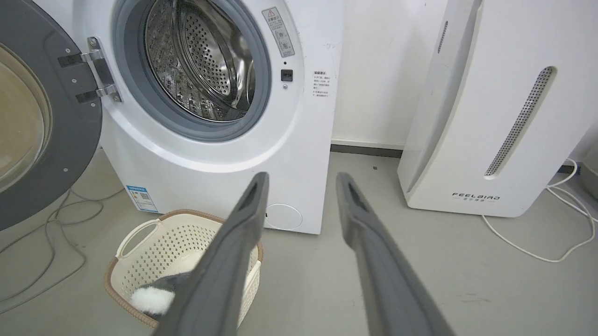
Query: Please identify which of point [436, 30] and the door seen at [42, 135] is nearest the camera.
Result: The door seen at [42, 135]
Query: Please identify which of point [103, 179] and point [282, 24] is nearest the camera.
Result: Point [282, 24]
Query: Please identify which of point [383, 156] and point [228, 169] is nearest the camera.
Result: Point [228, 169]
